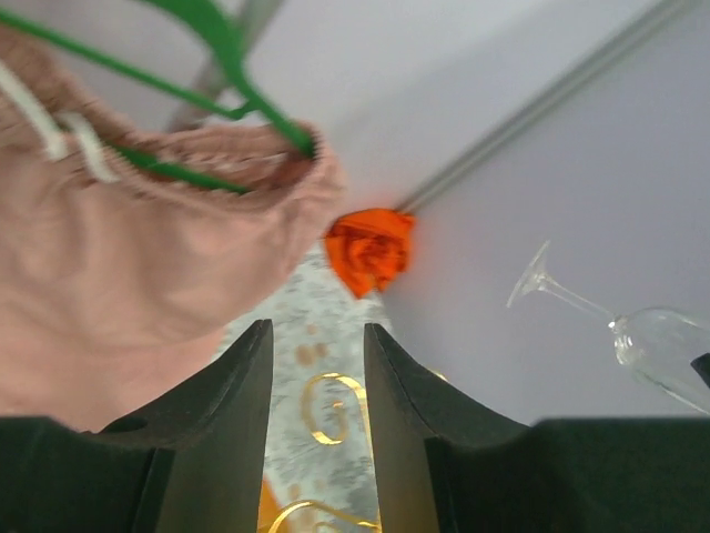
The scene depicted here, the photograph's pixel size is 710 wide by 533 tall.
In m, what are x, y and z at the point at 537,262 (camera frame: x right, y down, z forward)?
(0.321, -0.007, 0.862)

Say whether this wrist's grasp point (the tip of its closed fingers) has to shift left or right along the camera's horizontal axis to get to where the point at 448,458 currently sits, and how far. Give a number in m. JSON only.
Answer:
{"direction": "right", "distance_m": 0.021}

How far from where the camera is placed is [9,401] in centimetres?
42.1

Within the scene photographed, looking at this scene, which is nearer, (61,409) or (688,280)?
(61,409)

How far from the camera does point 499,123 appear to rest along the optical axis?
0.88 m

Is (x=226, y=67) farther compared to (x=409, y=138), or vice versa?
(x=409, y=138)

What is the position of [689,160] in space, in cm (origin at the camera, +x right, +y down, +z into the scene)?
(48.5, -15.4, 71.7)

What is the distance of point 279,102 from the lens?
2.024 ft

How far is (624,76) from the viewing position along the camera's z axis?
2.549 feet

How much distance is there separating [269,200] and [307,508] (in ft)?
1.60

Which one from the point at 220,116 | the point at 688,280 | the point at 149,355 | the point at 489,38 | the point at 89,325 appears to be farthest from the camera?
the point at 688,280

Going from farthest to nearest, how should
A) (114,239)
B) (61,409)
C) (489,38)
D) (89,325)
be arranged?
(489,38) > (61,409) > (89,325) > (114,239)

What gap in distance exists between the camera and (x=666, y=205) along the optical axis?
2.410 feet

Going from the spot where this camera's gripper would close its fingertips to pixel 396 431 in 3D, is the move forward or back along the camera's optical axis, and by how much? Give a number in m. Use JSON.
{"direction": "back", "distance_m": 0.064}

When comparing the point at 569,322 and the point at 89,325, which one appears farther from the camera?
the point at 569,322

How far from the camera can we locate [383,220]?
3.273 ft

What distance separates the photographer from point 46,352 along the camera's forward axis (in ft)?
1.51

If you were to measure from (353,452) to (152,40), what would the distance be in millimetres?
657

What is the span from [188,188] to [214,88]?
0.07 m

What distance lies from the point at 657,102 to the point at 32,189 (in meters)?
0.83

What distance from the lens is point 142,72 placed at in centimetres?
26.8

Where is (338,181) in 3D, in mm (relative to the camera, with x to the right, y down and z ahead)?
(-14, -69, 389)

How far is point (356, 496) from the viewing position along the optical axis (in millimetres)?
720

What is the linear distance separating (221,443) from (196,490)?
0.01m

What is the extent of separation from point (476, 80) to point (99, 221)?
1.998 ft

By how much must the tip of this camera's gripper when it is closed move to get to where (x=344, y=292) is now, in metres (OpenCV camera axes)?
(-0.011, 0.031, 0.788)

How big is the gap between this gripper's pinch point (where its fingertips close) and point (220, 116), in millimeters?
223
